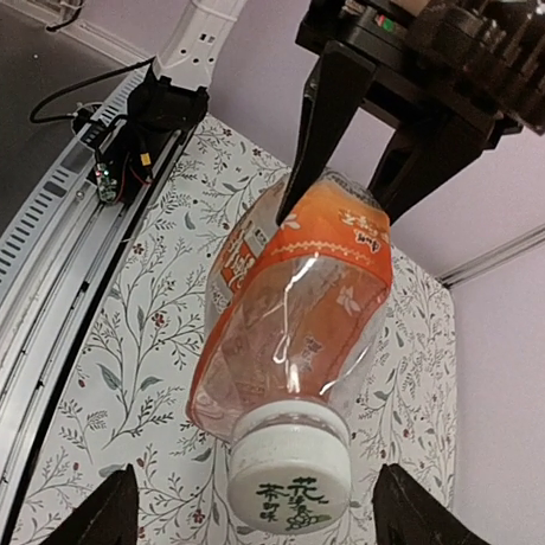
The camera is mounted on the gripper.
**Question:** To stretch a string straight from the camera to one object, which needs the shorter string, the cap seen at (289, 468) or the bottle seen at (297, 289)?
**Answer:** the cap

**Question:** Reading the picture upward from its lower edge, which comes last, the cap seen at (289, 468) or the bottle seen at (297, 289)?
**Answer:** the bottle

